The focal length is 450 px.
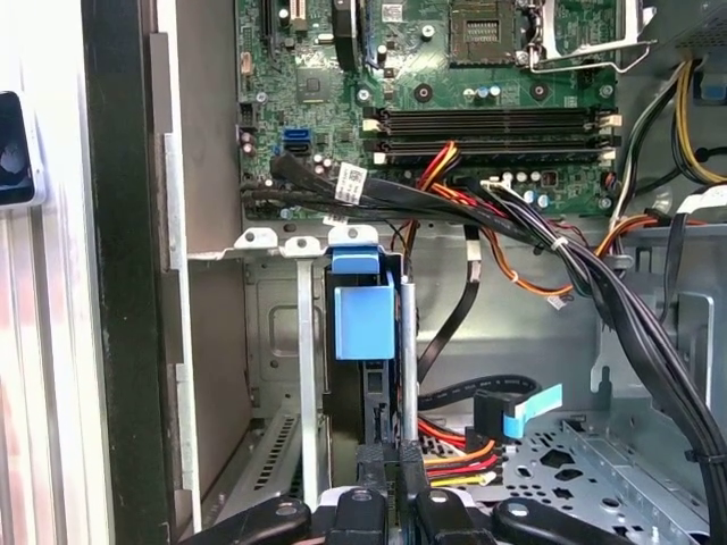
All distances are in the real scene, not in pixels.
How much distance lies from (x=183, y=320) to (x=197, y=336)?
2.75 inches

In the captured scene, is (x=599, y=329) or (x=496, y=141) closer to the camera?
(x=599, y=329)

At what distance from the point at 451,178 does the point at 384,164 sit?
0.145 ft

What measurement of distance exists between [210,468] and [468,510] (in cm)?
15.4

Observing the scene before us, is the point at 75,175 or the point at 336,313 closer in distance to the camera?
the point at 336,313

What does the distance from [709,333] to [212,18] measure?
0.996 ft

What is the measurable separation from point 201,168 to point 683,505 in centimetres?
29.0

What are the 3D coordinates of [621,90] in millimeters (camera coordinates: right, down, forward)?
(174, -125, 298)

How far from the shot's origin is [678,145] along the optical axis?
0.271 metres

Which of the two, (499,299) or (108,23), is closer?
(108,23)

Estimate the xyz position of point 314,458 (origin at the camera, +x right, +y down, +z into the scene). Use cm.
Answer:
(-1.8, 6.7, 16.7)

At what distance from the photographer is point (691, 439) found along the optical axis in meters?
0.191

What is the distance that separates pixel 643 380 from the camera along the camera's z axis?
0.646ft

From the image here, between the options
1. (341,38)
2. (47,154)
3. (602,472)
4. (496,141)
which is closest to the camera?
(341,38)

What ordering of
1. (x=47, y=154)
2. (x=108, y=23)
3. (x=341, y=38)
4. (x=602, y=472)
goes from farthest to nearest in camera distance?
(x=47, y=154), (x=602, y=472), (x=341, y=38), (x=108, y=23)

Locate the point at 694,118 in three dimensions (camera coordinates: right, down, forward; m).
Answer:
(0.224, -0.107, 0.299)

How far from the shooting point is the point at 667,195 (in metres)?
0.302

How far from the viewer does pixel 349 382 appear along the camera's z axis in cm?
16.7

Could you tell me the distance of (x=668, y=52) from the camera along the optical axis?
0.266m

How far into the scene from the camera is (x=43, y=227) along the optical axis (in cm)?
31.6

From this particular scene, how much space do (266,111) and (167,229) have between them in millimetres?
172

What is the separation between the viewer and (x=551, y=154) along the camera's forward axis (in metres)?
0.271

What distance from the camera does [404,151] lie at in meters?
0.282
